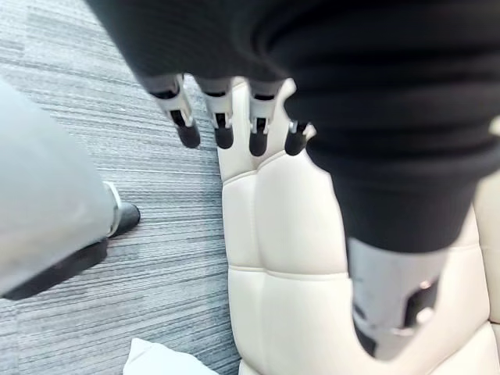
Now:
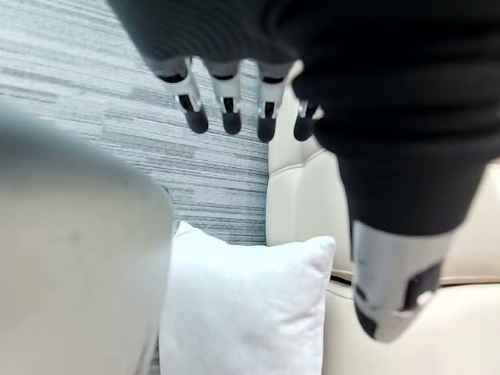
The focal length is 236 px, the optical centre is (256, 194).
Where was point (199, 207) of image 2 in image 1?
[152, 313]
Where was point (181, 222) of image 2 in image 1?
[133, 340]
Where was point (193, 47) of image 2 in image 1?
on the gripper
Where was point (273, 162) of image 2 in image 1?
[232, 253]
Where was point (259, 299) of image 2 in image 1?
out of view
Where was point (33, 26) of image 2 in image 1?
out of view
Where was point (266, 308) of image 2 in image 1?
out of view
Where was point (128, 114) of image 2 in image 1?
hidden
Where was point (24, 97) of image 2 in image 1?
out of view
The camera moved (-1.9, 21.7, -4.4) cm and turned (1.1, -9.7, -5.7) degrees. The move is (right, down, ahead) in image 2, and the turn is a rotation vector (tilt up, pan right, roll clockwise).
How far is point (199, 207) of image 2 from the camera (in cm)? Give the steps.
Same point in image 1: (152, 313)
Lens distortion: small
Without the rotation = (152, 313) rotated by (-1.1, 9.7, 5.7) degrees = (185, 303)
Shift in y = 303 − 207 = 96 px
Pixels from centre = 303 − 194 = 109 px
Depth = (focal length × move down − pixels from centre × move ahead) / shift = (236 × 21.7 − 109 × (-4.4)) / 96 = (5121.2 − (-479.6)) / 96 = 5600.8 / 96 = 58.3 cm
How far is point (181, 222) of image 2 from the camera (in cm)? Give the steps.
Same point in image 1: (133, 340)
Lens distortion: small
Without the rotation = (133, 340) rotated by (-1.1, 9.7, 5.7) degrees = (166, 325)
Shift in y = 325 − 222 = 103 px
Pixels from centre = 325 − 194 = 131 px
Depth = (focal length × move down − pixels from centre × move ahead) / shift = (236 × 21.7 − 131 × (-4.4)) / 103 = (5121.2 − (-576.4)) / 103 = 5697.6 / 103 = 55.3 cm
